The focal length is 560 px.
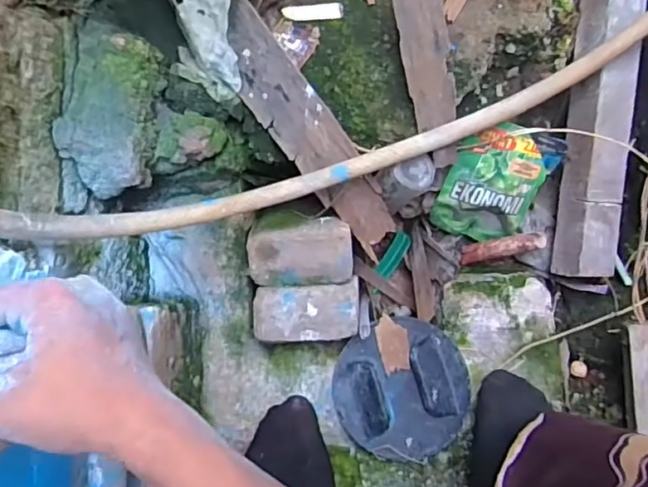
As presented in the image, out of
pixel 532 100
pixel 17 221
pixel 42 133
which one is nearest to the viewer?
pixel 17 221

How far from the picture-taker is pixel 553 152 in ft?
1.838

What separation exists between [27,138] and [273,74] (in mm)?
223

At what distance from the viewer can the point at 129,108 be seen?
0.507 m

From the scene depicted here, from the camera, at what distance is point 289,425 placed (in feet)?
1.864

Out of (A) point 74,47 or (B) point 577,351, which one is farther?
(B) point 577,351

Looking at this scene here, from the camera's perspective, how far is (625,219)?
59.7 centimetres

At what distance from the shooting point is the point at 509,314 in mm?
575

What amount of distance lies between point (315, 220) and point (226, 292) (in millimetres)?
123

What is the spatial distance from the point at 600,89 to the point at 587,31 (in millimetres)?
64

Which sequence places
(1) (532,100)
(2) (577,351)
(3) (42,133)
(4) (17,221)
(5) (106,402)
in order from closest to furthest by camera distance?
1. (5) (106,402)
2. (4) (17,221)
3. (3) (42,133)
4. (1) (532,100)
5. (2) (577,351)

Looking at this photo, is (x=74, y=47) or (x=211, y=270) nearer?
(x=74, y=47)

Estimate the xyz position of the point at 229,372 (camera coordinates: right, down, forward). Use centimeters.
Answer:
(-10.0, 13.7, 61.4)

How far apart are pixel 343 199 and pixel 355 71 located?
5.15 inches

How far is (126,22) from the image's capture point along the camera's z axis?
54.6cm

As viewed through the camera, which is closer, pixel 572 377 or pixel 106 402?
pixel 106 402

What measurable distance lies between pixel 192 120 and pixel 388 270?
298mm

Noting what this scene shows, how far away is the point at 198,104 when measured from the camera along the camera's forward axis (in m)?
0.554

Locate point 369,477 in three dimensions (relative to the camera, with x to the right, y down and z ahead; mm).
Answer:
(47, 234, 578)

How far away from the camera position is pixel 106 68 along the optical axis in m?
0.501

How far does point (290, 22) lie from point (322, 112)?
0.306 feet

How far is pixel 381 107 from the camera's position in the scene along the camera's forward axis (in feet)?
1.808

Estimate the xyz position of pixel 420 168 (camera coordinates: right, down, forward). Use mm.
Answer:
(98, -76, 555)
